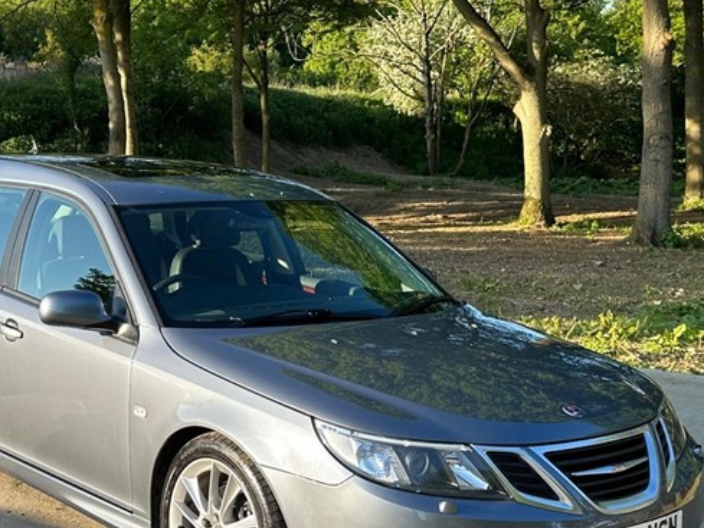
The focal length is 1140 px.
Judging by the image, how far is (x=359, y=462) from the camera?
11.3 feet

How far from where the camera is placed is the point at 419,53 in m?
42.9

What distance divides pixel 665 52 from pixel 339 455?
46.3 feet

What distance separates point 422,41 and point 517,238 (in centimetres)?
2468

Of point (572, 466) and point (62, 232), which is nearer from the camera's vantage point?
point (572, 466)

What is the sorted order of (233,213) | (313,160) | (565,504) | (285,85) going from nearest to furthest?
(565,504) → (233,213) → (313,160) → (285,85)

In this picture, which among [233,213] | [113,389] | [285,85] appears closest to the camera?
[113,389]

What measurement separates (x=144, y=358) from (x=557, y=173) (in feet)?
138

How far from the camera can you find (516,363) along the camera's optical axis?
13.6 ft

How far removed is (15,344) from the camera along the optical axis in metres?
4.67

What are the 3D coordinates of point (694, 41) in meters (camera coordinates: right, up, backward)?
(6.80, 4.43, -23.31)

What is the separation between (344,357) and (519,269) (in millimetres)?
10915

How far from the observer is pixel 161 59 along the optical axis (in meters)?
31.9

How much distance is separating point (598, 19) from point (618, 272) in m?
36.0

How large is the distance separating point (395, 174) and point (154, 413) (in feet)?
119

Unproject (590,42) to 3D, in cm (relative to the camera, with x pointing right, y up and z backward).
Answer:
(980, 911, -4791)

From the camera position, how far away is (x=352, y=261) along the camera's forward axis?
5.07m

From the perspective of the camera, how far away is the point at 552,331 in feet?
29.9

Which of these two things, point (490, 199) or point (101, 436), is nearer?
point (101, 436)

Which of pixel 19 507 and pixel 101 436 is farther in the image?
pixel 19 507

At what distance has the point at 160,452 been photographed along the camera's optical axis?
157 inches

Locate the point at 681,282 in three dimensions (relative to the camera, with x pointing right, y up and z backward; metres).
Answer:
(3.72, -0.22, -13.14)

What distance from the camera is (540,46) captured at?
65.7 feet
